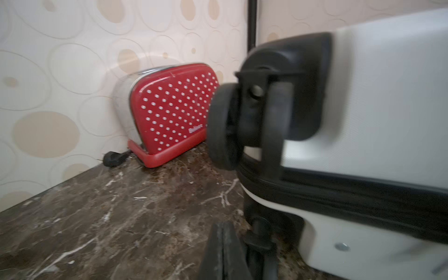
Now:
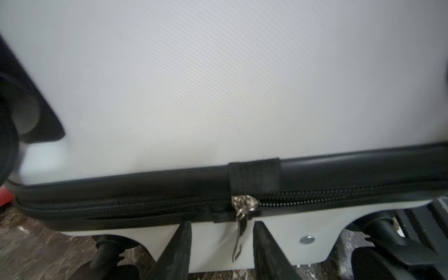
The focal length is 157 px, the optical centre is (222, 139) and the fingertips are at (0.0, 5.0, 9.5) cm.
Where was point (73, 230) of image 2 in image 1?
[267, 199]
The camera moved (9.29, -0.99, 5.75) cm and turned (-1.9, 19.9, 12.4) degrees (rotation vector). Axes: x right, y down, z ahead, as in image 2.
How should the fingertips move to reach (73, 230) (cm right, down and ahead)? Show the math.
Same point in image 1: (267, 199)
Lens distortion: small
With the camera's turn undone = (267, 199) rotated by (1.9, -19.9, -12.4) degrees = (222, 186)
Shift in x = 222 - 73 = 149 px
Pixels from centre = 222 - 222 = 0 px
Depth = (focal length * move right - pixels from centre * move ahead) / shift = (157 * 9.29 - 0 * 5.75) / 149 = (1458.53 - 0) / 149 = 1458.53 / 149 = 9.8 cm
Right of the camera ≈ -9.3 cm
Down from the camera ≈ 5.3 cm
From the fingertips = (right, down, depth) - fingertips = (-9.3, 5.3, 9.8) - (0.0, 5.0, 9.5) = (-9.3, 0.3, 0.3) cm
Between the fingers? no
